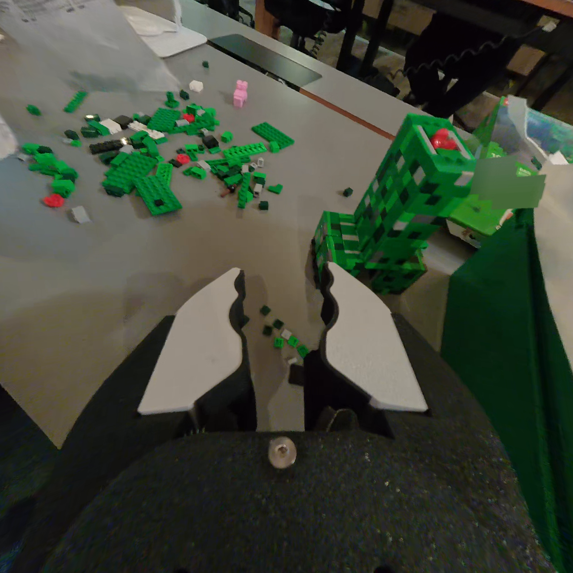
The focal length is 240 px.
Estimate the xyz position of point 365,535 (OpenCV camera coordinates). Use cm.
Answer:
(1.3, 4.1, 4.0)

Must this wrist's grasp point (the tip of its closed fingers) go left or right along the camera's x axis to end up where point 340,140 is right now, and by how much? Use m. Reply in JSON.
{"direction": "right", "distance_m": 0.094}

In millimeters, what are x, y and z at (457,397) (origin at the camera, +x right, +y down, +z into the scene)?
(45, 29, 64)

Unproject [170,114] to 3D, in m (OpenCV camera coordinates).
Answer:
(-0.173, -0.257, 0.360)

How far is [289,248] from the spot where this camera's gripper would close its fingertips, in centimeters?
13.9

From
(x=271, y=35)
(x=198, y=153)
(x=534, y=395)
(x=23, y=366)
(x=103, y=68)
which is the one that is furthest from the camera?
(x=271, y=35)

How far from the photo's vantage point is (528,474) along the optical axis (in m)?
0.11

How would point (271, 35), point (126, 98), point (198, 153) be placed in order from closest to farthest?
point (198, 153), point (126, 98), point (271, 35)

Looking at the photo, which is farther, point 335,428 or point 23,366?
point 23,366

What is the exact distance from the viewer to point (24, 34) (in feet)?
0.65

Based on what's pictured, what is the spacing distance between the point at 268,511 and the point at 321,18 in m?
2.63

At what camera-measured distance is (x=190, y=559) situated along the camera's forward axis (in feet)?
0.12

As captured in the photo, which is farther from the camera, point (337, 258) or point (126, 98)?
point (126, 98)

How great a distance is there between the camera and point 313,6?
171.6 centimetres

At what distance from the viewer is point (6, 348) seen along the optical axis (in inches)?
7.30

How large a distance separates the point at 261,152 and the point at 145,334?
0.979ft

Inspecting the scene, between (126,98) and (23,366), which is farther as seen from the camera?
(126,98)

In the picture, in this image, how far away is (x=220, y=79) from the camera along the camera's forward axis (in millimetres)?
455

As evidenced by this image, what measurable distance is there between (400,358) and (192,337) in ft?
0.22

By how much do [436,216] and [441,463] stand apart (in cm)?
16.0

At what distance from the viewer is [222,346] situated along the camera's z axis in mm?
79

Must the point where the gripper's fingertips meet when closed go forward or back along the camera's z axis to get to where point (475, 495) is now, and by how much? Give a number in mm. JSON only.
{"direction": "back", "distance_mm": 97}

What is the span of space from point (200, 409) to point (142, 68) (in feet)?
0.97

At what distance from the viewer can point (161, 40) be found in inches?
19.23

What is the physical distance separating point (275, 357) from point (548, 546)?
0.553ft

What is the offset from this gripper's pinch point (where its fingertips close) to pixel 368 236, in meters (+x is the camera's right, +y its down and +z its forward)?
(0.074, -0.034, 0.069)

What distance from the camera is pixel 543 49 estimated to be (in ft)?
3.36
